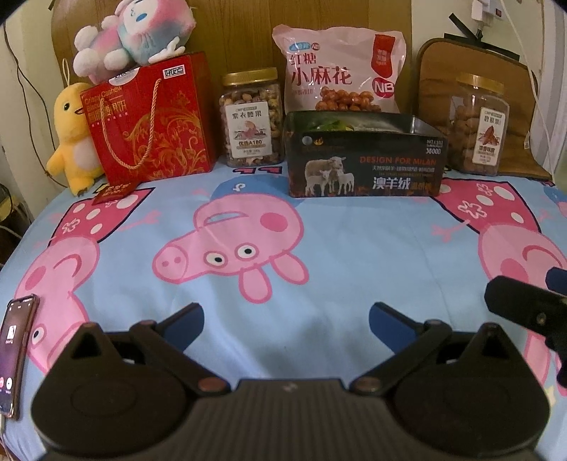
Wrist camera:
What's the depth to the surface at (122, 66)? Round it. approx. 27 centimeters
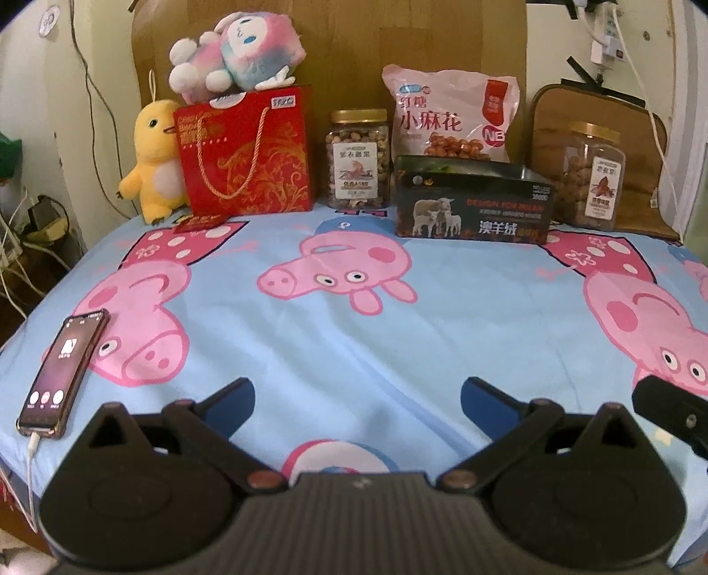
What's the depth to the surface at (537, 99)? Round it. approx. 44 centimeters
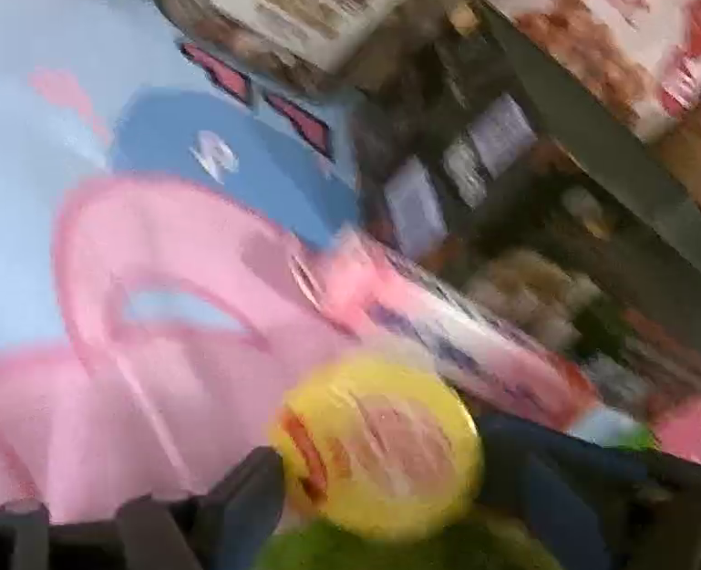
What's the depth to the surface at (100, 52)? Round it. approx. 21 centimeters
